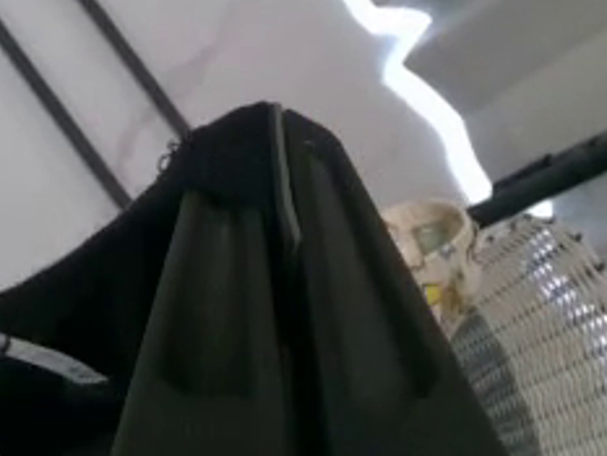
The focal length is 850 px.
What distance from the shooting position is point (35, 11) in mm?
1080

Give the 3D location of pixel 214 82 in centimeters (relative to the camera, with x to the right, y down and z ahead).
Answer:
(-13.1, -21.5, 121.3)

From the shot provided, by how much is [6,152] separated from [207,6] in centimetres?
40.6

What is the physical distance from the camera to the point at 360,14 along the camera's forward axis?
1.394 m

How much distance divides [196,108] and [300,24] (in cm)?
25.8

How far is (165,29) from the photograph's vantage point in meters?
1.188

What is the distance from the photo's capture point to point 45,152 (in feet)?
3.390

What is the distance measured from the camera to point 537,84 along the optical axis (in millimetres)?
1292

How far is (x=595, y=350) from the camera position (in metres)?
0.847

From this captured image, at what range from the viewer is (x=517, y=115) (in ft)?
4.396

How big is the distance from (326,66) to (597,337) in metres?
0.648

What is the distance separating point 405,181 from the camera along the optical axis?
1.346 m

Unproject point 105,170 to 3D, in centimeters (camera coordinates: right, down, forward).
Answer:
(-25.9, -7.6, 107.3)

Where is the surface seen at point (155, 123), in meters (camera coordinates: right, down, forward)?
(-0.205, -0.145, 1.137)

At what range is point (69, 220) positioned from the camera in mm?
1025
